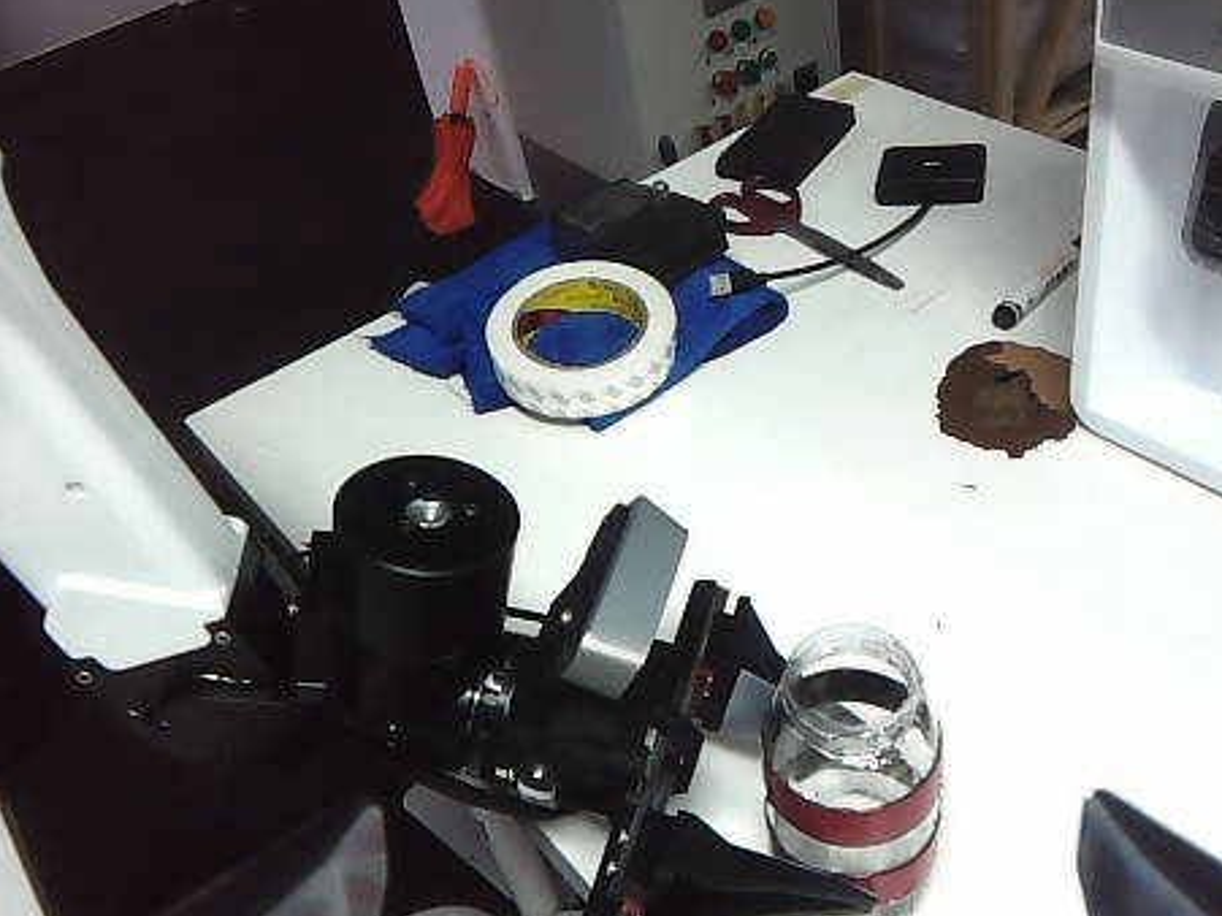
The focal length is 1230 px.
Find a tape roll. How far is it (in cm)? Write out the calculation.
Location: (556, 388)
Edge pixels: (486, 340), (676, 340)
Apparent span = 676 − 486 = 190 px
Actual span ≈ 11.2 cm
Depth = focal length × actual span ÷ apparent span = 1230 × 11.2 ÷ 190 = 72.5 cm
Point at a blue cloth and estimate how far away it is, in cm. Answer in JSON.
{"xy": [440, 340], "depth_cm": 80.2}
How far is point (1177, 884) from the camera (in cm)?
9.2
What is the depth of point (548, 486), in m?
0.701
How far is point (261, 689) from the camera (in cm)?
45.8
